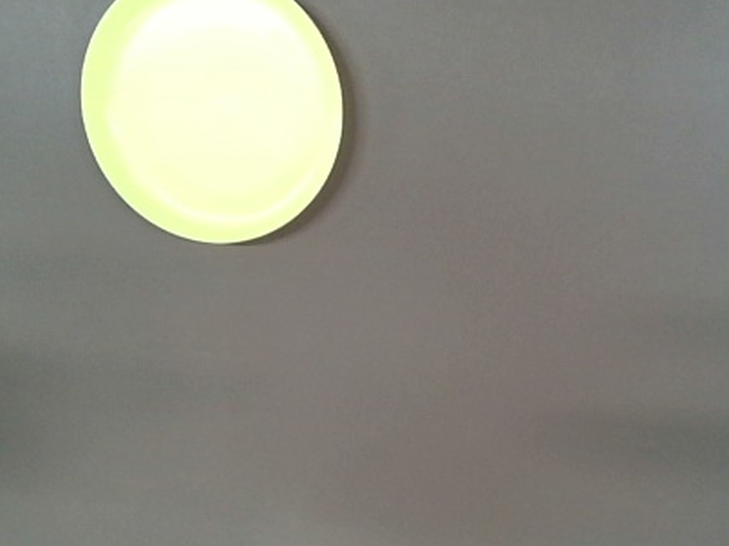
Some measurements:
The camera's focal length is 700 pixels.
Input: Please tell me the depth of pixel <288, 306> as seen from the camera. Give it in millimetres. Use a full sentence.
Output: Looking through the camera, pixel <288, 306> is about 539 millimetres away.
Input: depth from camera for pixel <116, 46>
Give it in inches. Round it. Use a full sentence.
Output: The range from the camera to pixel <116, 46> is 20 inches.
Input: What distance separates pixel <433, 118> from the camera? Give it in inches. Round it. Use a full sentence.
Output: In this image, the depth of pixel <433, 118> is roughly 20 inches.
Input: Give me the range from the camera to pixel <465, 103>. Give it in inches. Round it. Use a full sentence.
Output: From where the picture was taken, pixel <465, 103> is about 19 inches away.
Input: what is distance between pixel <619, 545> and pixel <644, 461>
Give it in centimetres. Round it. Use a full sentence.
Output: The distance separating pixel <619, 545> and pixel <644, 461> is roughly 8 centimetres.
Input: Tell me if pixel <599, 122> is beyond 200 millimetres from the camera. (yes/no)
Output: yes
